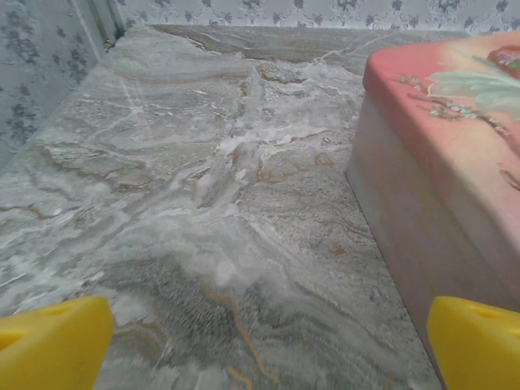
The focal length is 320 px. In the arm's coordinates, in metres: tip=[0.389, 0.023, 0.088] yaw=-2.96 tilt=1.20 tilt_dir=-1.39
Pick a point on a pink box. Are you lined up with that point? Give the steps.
Pink box: pixel (439, 163)
Going straight down, the gripper lands at: (262, 374)
Error right in the image: about 0.063 m
Error up in the image: about 0.049 m
Image right, in the arm's axes = (cos(yaw), sin(yaw)) = (cos(-2.96), sin(-2.96)) = (-0.984, -0.181)
Image up, in the arm's axes = (-sin(yaw), cos(yaw)) = (0.181, -0.984)
Move = error right * image right + error up * image up = 0.063 * (-0.984, -0.181) + 0.049 * (0.181, -0.984) = (-0.053, -0.060) m
Goal = tip + move = (0.389, 0.023) + (-0.053, -0.060) = (0.336, -0.037) m
Distance to move = sqrt((-0.053)^2 + (-0.060)^2) = 0.080 m
Lined up (within 0.02 m)? 0.080 >= 0.02, so no
